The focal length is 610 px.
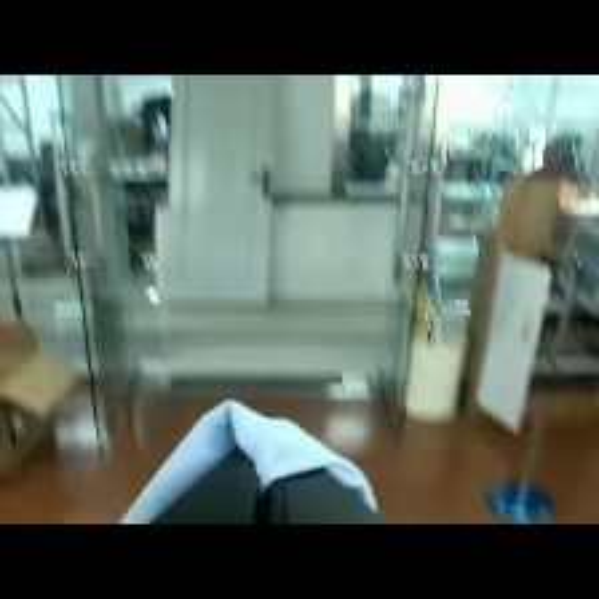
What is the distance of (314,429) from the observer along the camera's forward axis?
2.756m
